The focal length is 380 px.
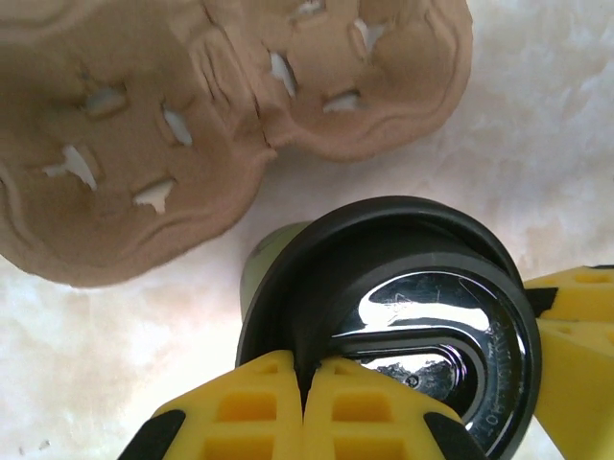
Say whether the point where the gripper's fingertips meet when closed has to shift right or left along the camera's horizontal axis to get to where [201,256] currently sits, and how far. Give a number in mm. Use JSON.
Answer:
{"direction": "left", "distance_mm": 48}

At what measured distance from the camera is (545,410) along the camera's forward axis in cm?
9.9

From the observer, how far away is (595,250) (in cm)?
24.4

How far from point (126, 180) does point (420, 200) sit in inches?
5.21

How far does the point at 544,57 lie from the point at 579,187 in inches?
3.26

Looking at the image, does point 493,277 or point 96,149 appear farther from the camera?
point 96,149

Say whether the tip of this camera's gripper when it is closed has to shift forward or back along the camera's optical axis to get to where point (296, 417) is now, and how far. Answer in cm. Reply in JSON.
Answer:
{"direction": "back", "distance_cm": 3.1}

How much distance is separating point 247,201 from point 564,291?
0.365ft

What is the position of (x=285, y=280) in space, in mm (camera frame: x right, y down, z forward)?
(-4, 11, 90)

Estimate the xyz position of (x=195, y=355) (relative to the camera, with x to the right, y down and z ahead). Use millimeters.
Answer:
(-52, 61, 187)

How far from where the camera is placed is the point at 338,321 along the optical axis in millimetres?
78

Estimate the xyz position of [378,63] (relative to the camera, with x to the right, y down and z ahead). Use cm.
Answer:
(3.9, -8.5, 18.8)

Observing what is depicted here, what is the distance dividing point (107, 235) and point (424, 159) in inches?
6.29

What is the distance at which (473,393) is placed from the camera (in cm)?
9.6

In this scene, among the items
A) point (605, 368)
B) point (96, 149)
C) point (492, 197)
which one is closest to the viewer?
point (605, 368)

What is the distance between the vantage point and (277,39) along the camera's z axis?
0.178 meters

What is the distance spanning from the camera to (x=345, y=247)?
0.088 meters

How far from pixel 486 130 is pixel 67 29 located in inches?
8.06

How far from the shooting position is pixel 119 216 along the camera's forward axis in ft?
0.539

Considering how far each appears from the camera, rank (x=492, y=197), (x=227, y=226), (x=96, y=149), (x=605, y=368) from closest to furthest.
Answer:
(x=605, y=368)
(x=227, y=226)
(x=96, y=149)
(x=492, y=197)

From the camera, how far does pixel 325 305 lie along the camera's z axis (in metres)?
0.078

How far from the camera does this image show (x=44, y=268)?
4.99 inches

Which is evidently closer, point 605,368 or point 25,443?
point 605,368

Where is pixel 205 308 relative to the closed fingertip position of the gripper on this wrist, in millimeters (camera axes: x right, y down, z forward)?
(-48, 3, 92)

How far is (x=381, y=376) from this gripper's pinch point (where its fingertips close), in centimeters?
2.3

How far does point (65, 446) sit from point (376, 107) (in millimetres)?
211

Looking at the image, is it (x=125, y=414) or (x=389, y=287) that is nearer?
(x=389, y=287)
